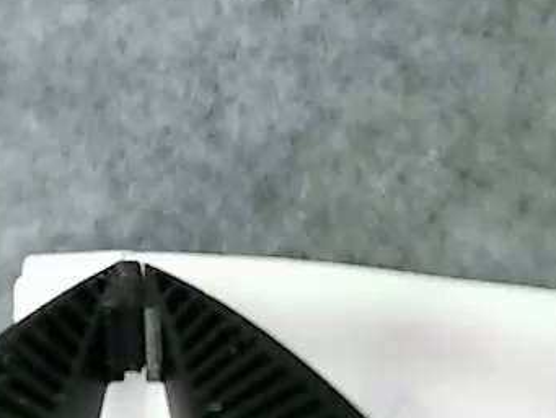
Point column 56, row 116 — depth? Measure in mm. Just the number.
122
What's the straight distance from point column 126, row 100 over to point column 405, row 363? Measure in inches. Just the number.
2.8
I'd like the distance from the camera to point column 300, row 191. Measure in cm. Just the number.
13.3
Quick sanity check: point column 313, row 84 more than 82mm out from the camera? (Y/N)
Y.
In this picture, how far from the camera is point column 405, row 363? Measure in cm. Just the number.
14.4
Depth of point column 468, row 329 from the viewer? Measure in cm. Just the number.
14.4
